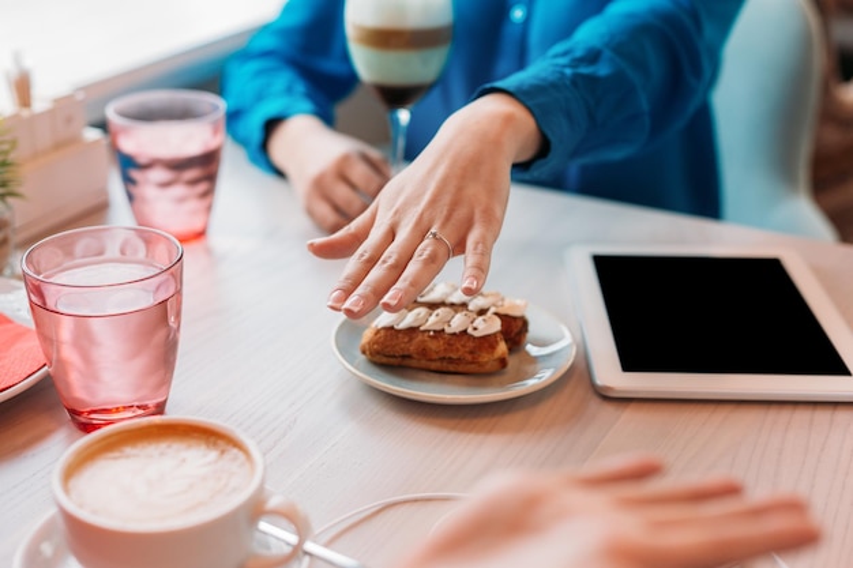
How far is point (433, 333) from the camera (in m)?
0.81
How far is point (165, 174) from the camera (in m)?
1.05
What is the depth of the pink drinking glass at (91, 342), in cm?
71.2
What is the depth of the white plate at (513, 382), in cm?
80.2
